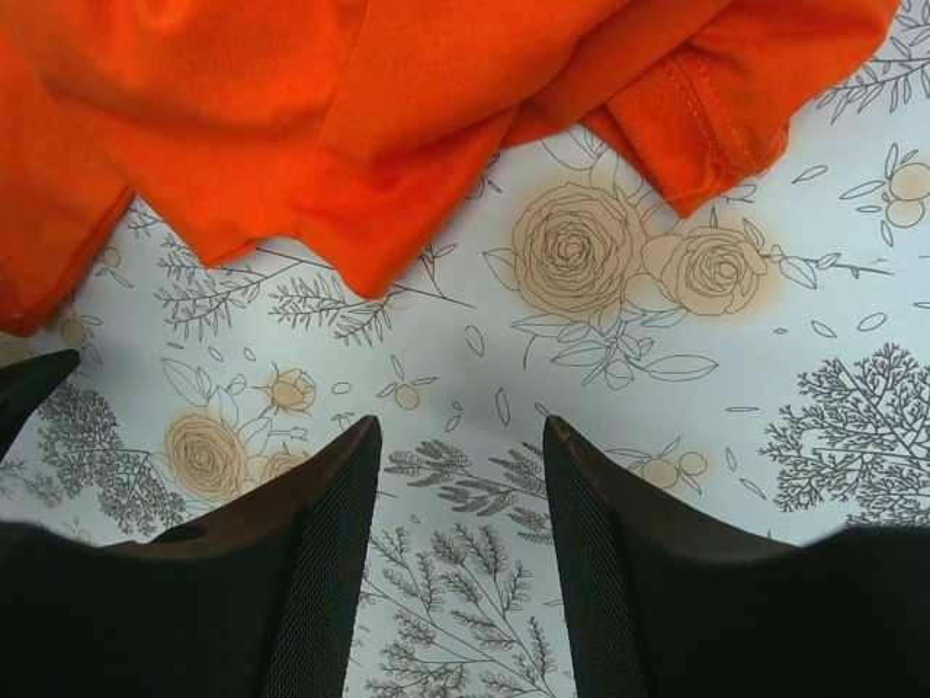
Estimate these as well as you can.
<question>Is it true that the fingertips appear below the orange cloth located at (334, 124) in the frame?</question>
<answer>Yep</answer>
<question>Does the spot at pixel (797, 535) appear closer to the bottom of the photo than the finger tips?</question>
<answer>Yep</answer>
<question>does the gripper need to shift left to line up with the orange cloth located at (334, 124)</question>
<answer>Yep</answer>
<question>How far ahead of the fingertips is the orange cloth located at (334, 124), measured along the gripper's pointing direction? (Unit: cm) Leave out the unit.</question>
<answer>7.0</answer>
